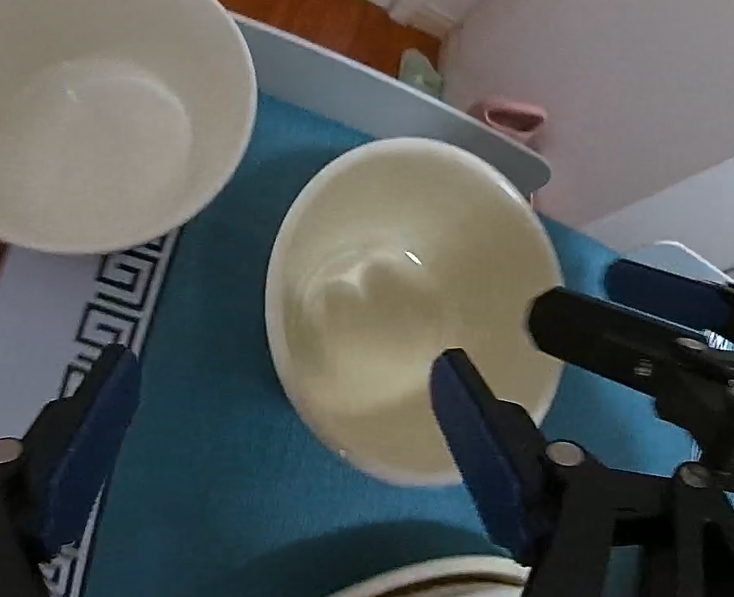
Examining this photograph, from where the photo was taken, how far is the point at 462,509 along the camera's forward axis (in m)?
0.210

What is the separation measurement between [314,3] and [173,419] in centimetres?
122.9

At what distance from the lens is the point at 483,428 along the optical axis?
0.296 ft

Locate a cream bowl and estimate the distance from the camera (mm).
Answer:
[407,314], 209 mm

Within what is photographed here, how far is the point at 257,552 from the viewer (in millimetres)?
167

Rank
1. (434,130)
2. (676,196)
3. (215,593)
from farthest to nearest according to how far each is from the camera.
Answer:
(676,196)
(434,130)
(215,593)

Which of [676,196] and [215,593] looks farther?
[676,196]

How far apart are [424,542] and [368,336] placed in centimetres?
9.6

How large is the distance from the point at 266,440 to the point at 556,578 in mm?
140

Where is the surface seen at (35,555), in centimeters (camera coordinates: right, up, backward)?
(-4.7, -4.1, -5.4)

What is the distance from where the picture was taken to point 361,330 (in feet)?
0.662

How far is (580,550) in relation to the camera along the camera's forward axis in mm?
61

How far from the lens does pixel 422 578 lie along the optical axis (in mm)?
154

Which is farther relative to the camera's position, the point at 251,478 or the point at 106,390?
the point at 251,478

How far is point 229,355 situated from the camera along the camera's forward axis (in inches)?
7.17

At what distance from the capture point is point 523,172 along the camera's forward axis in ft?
0.839

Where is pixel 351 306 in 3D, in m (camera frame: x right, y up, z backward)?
(-0.006, -0.003, -0.202)

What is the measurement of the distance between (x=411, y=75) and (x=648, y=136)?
30.25 inches

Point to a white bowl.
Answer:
(81, 105)
